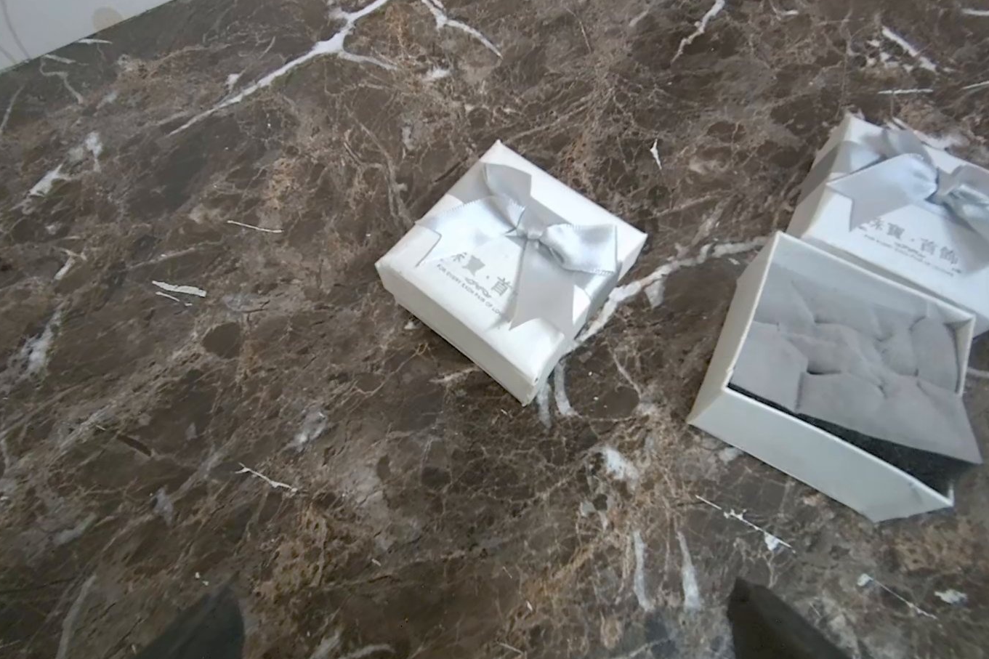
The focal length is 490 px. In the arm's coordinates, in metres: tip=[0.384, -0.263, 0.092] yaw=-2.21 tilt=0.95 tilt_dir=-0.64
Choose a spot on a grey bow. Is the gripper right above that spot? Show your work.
Grey bow: at (565, 249)
Going straight down, the gripper lands at: (485, 609)
Error right in the picture ≈ 0.029 m
Error up in the picture ≈ 0.108 m
Picture right, in the arm's axes = (cos(yaw), sin(yaw)) = (cos(-2.21), sin(-2.21)) = (-0.597, -0.803)
Picture up, in the arm's axes = (-sin(yaw), cos(yaw)) = (0.803, -0.597)
Move = error right × picture right + error up × picture up = 0.029 × (-0.597, -0.803) + 0.108 × (0.803, -0.597) = (0.069, -0.088) m
Target = tip + move = (0.384, -0.263) + (0.069, -0.088) = (0.453, -0.351) m
Length of the move = √(0.069² + (-0.088)²) = 0.112 m
Lined up (within 0.02 m)? 0.112 ≥ 0.02, so no
